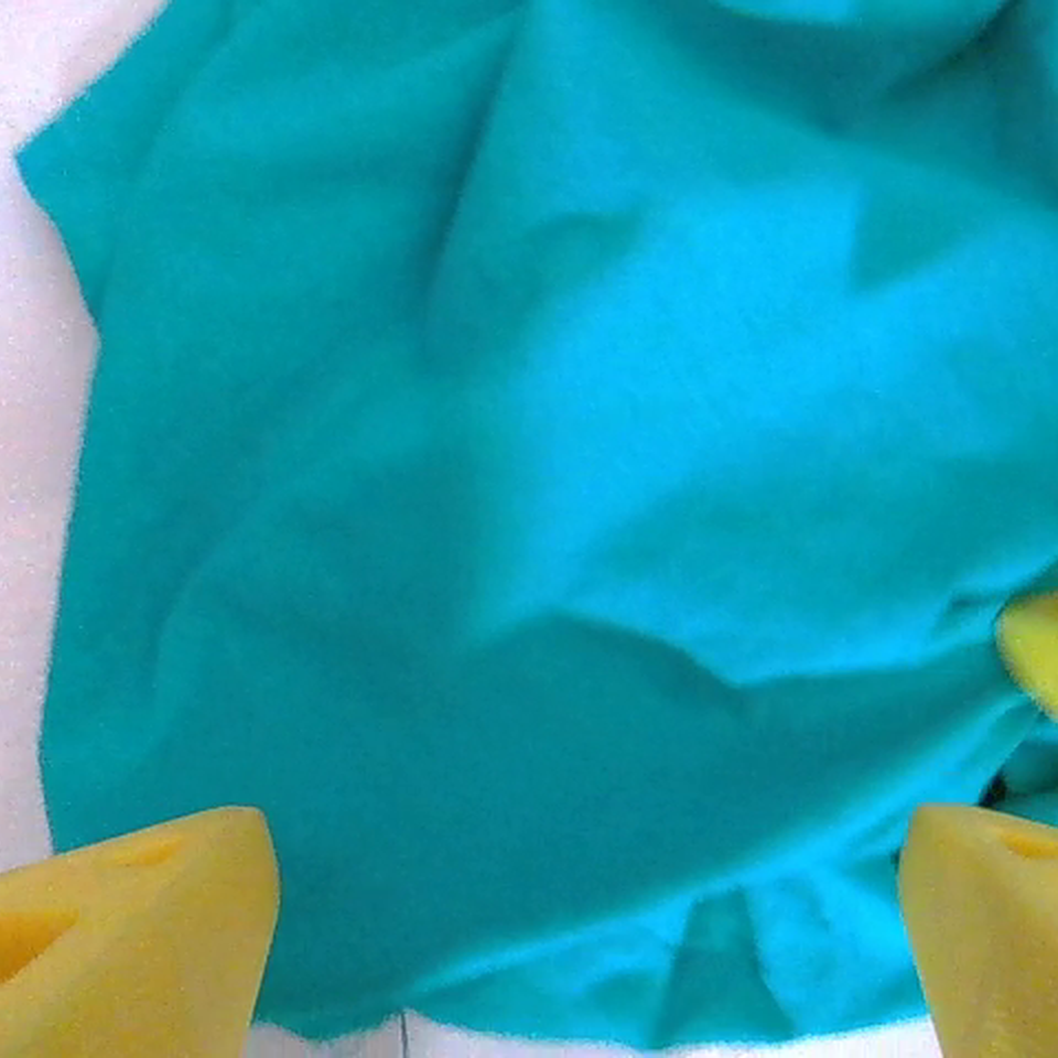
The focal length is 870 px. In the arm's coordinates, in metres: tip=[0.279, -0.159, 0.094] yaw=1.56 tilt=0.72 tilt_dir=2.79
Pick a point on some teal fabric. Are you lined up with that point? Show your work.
Teal fabric: at (609, 391)
Where the gripper would land if it went straight down: (492, 804)
Error right in the image ≈ 0.015 m
Error up in the image ≈ 0.068 m
Image right, in the arm's axes = (cos(yaw), sin(yaw)) = (cos(1.56), sin(1.56)) = (0.011, 1.000)
Image up, in the arm's axes = (-sin(yaw), cos(yaw)) = (-1.000, 0.011)
Move = error right × image right + error up × image up = 0.015 × (0.011, 1.000) + 0.068 × (-1.000, 0.011) = (-0.068, 0.016) m
New position = tip + move = (0.279, -0.159) + (-0.068, 0.016) = (0.211, -0.143) m
Length of the move = √((-0.068)² + 0.016²) = 0.070 m
Lined up (within 0.02 m)? 0.070 ≥ 0.02, so no
